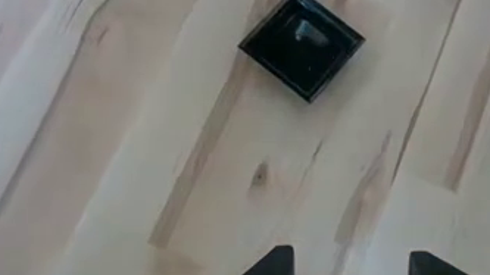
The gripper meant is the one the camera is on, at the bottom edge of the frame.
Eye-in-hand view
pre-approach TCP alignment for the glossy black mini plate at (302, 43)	1.9 cm to the left, 3.6 cm up
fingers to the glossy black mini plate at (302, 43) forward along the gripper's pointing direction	24.2 cm
